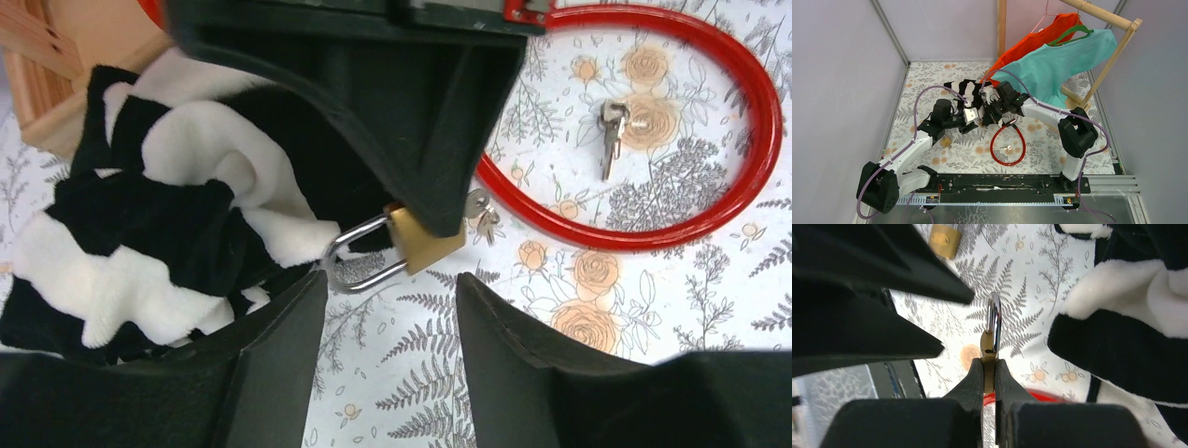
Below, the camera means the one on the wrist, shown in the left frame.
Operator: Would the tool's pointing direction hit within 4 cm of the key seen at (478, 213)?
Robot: no
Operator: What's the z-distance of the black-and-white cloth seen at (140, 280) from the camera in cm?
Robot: 21.8
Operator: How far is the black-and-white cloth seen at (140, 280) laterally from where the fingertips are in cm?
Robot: left: 13.9
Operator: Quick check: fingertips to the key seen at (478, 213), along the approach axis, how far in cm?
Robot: 10.5
